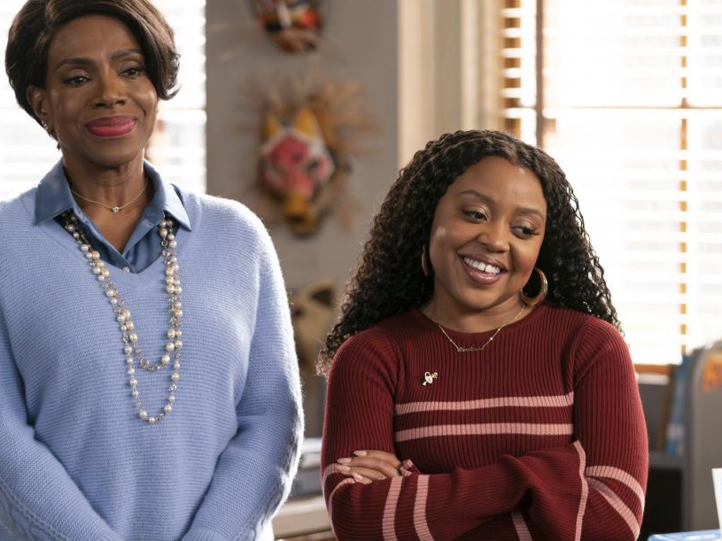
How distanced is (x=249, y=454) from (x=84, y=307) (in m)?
0.29

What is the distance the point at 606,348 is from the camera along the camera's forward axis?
3.19m

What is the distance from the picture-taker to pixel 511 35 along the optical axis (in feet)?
30.3

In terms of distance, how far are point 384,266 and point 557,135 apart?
5.73m

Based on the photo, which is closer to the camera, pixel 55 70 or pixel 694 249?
pixel 55 70

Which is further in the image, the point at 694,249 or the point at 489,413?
the point at 694,249

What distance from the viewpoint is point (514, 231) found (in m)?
3.22

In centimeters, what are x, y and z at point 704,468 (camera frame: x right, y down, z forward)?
(92, 53, 752)

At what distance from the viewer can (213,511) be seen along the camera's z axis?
3382mm

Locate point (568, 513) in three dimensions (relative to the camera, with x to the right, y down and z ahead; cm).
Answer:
(22, 26, 303)

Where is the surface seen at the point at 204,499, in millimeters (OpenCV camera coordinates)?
(-191, 279, 3413)

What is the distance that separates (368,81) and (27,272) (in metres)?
5.81

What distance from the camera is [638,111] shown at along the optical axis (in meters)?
8.85

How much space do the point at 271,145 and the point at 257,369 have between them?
228 inches

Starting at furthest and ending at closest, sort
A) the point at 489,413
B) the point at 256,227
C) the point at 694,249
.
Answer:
1. the point at 694,249
2. the point at 256,227
3. the point at 489,413

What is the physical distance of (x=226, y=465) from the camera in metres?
3.45

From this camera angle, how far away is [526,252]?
319cm

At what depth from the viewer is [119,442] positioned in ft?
10.9

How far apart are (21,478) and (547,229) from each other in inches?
27.3

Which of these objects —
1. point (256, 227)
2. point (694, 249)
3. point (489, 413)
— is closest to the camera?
point (489, 413)

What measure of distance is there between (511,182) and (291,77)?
6.15 meters

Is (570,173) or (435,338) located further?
(570,173)

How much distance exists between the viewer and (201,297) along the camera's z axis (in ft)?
11.4
